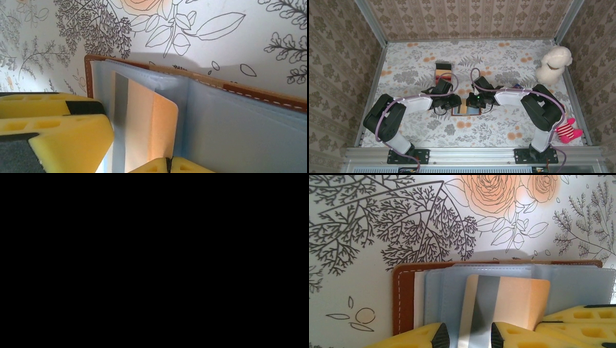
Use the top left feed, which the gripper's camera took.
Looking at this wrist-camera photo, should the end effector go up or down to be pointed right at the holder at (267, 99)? Up
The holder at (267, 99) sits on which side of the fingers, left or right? Right
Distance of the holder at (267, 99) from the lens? Around 74 mm
